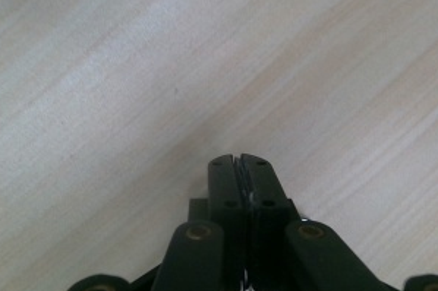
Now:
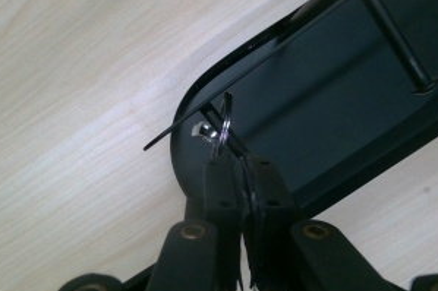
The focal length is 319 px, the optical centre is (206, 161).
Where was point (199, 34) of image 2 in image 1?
out of view
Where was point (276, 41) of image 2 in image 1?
out of view
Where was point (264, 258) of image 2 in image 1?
on the gripper
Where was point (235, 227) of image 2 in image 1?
on the gripper
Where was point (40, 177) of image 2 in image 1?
out of view
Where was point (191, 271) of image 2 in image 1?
on the gripper
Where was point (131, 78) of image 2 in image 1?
out of view
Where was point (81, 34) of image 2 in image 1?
out of view
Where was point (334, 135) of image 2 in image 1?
out of view
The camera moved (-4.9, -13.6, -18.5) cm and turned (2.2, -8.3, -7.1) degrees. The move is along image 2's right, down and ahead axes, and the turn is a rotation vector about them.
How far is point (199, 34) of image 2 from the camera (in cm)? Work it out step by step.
Same point in image 1: out of view, so can't triangulate
Depth ≈ 28.1 cm
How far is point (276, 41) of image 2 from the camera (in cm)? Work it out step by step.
Same point in image 1: out of view, so can't triangulate
Depth ≈ 27.9 cm
